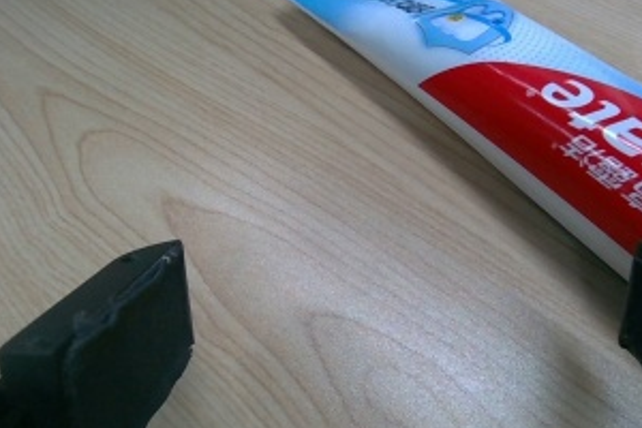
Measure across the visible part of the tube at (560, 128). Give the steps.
Actual span ~ 3.7 cm
Edge pixels: (523, 191), (600, 63)
Span in the image = sqrt((600 - 523)**2 + (191 - 63)**2) = 149 px
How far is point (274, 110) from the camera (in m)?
0.155
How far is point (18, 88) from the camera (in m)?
0.164
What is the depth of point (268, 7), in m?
0.185
